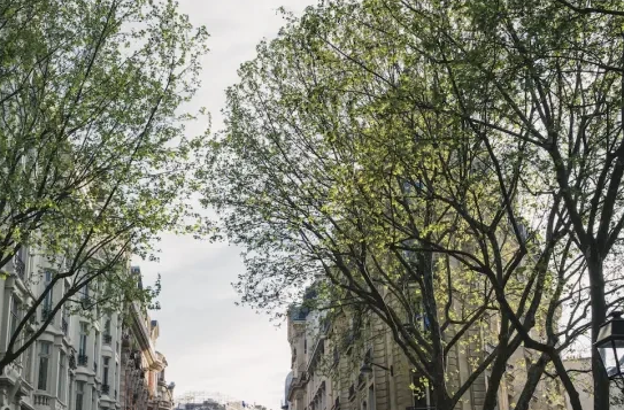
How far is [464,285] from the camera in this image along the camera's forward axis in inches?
958

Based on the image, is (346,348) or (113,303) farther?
(346,348)

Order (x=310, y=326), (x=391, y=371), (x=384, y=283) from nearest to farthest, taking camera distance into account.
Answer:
(x=384, y=283), (x=391, y=371), (x=310, y=326)

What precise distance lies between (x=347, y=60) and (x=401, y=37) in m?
2.25

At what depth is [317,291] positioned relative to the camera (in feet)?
73.4

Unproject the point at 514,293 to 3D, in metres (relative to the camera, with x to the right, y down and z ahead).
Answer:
(5.56, 2.50, 22.59)

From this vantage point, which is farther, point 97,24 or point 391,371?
point 391,371

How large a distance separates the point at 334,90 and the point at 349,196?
2387 millimetres

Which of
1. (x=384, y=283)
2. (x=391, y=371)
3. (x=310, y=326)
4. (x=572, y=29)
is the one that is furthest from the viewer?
(x=310, y=326)

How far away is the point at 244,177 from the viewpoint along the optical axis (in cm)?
2017

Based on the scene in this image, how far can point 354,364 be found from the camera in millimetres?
24133

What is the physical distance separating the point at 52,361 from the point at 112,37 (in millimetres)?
21425

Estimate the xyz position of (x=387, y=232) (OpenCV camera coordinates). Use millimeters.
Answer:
(1656, 639, 17906)

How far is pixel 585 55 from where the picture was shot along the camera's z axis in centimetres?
1499

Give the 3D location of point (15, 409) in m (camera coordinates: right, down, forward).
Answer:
(-10.54, 7.27, 26.59)

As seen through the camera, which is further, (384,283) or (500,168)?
(384,283)

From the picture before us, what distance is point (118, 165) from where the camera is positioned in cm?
1627

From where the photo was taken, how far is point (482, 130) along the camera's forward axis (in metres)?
15.9

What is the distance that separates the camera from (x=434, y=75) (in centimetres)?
1496

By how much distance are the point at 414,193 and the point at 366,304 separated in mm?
3200

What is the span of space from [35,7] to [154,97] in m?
2.96

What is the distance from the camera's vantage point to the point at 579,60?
1227cm

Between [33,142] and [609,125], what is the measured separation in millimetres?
10682
